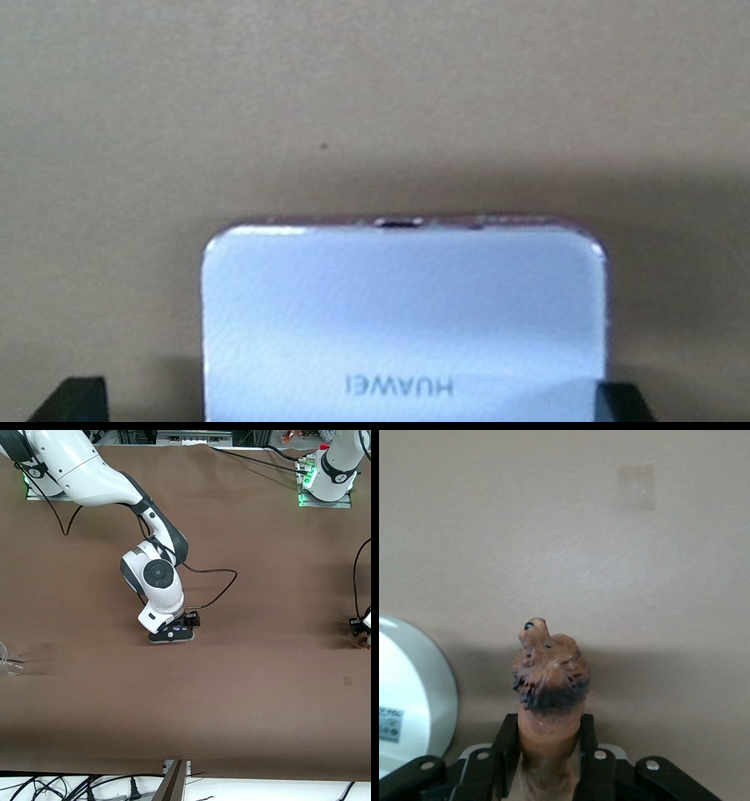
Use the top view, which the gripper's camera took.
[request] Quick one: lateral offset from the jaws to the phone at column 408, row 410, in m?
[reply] right: 0.010
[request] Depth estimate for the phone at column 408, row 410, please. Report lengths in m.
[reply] 0.150
